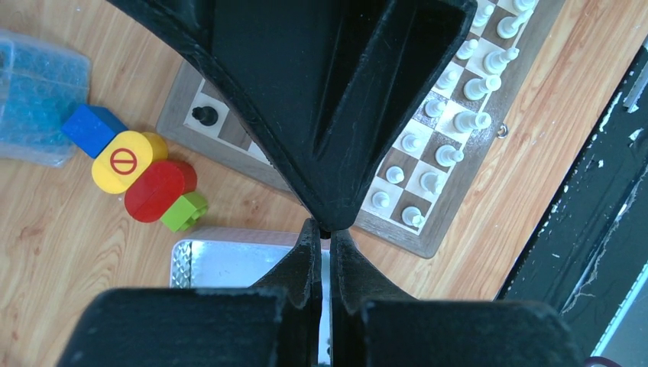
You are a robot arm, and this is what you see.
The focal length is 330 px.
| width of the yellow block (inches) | 1.5 |
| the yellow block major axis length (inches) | 2.7 |
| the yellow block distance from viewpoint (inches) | 11.6 |
